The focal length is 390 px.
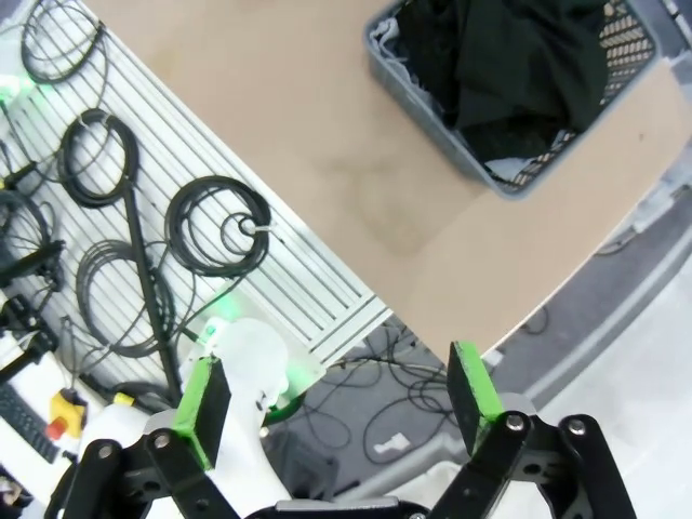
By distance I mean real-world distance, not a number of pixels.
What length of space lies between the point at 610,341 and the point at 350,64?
1614 mm

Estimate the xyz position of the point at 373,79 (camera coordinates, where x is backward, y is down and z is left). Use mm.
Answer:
(-437, -232, -32)

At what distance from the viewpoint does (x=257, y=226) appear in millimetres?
609

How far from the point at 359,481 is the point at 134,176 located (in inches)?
65.26

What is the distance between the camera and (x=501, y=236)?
0.487 m

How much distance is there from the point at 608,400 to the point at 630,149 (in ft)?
3.929

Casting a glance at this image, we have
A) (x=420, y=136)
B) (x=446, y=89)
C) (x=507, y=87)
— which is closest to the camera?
(x=507, y=87)

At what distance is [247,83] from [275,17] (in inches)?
3.70

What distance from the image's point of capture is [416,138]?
1.499 ft

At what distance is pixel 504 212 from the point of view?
47.9 centimetres

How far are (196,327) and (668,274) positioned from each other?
6.082 ft

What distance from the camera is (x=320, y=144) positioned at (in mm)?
460

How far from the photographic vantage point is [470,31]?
0.265m

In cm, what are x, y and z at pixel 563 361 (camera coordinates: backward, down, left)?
(-151.2, 39.3, -94.7)

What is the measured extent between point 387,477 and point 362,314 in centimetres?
133.8

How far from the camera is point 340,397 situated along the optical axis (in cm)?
156.1

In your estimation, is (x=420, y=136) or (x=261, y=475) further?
(x=420, y=136)

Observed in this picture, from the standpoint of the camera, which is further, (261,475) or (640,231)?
(640,231)

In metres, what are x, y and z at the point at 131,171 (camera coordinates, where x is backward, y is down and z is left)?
(-0.588, -0.171, 0.367)

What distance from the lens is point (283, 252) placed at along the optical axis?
64.1cm

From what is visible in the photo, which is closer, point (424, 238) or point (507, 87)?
point (507, 87)

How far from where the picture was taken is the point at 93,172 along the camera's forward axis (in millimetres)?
603

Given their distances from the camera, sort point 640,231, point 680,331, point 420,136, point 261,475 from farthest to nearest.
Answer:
1. point 640,231
2. point 680,331
3. point 420,136
4. point 261,475
